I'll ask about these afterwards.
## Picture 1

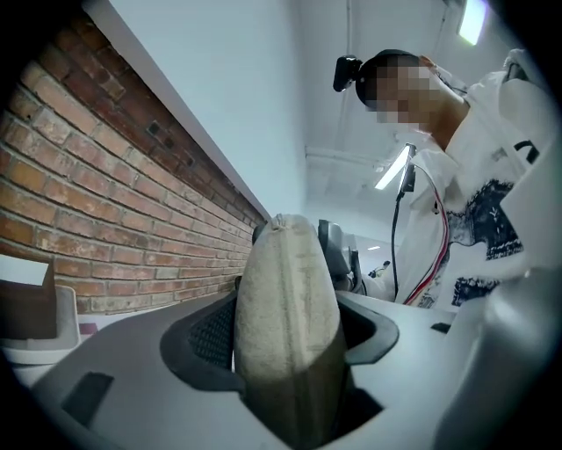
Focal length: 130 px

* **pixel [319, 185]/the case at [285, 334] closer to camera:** case at [285, 334]
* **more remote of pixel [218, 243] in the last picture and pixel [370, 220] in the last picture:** pixel [370, 220] in the last picture
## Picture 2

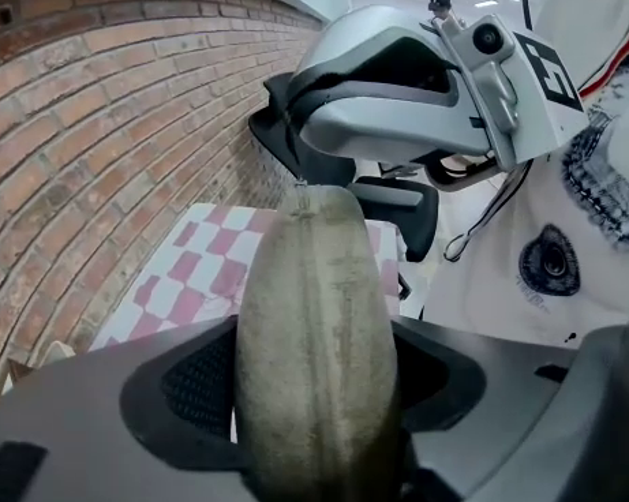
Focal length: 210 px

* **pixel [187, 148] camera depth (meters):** 0.51
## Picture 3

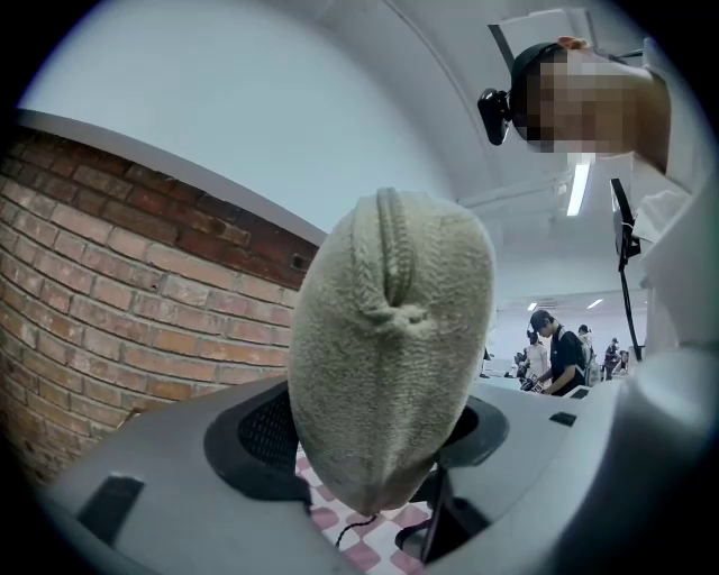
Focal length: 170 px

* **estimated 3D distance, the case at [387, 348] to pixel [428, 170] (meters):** 1.28
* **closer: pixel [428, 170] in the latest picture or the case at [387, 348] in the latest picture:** case at [387, 348] in the latest picture
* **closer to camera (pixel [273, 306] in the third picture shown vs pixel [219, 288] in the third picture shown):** pixel [219, 288] in the third picture shown
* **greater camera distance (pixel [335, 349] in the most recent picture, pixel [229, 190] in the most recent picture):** pixel [229, 190] in the most recent picture
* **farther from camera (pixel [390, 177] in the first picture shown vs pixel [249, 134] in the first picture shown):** pixel [390, 177] in the first picture shown
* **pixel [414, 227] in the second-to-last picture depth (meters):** 0.81
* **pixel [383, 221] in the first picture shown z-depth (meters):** 2.75
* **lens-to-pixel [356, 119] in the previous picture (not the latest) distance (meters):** 0.06
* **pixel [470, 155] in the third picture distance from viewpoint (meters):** 1.08
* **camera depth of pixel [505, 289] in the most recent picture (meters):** 2.46
